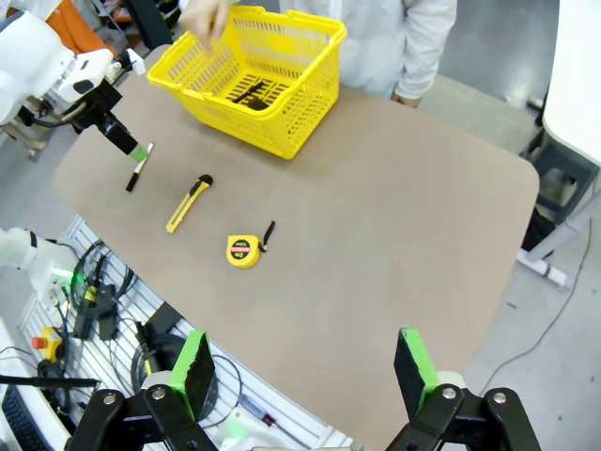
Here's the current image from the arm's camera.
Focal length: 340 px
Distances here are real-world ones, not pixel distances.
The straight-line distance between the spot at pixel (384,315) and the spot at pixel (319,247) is 162 millimetres.
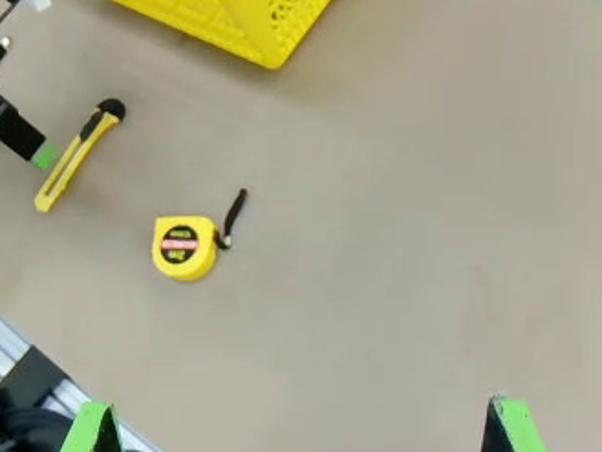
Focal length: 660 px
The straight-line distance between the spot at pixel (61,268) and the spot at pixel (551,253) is 474 millimetres.
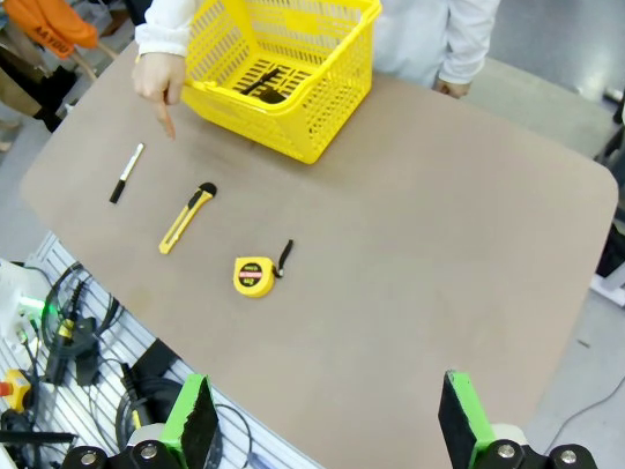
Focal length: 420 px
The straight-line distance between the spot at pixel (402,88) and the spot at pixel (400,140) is 116 millimetres.
